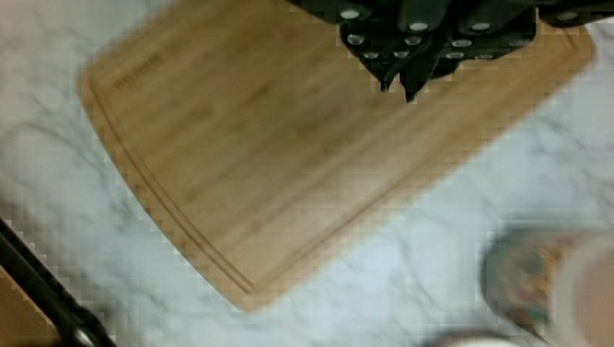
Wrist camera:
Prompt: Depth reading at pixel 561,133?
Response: around 42.4cm

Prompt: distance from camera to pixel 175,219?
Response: around 41.3cm

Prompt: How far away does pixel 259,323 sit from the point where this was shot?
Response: around 42.0cm

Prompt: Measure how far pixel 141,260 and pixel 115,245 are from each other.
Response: around 3.0cm

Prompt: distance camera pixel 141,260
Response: around 42.6cm

